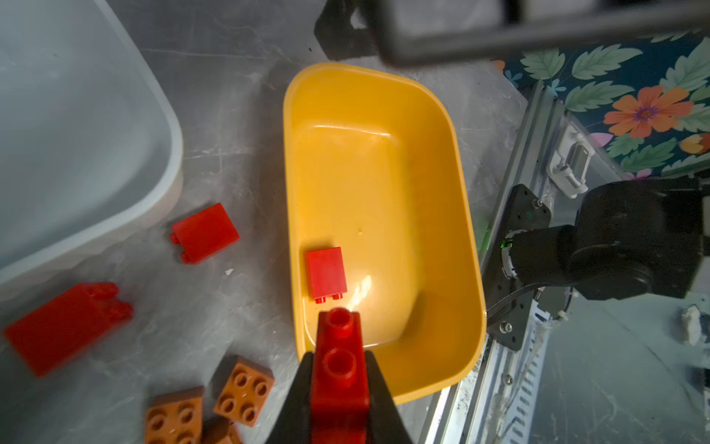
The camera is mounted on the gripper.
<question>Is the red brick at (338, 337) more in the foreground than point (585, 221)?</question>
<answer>yep</answer>
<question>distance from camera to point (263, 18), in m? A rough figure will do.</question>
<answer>approximately 0.26 metres</answer>
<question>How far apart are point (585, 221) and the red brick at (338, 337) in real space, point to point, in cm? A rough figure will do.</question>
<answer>approximately 26 centimetres</answer>
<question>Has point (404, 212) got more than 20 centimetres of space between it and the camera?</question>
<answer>yep</answer>
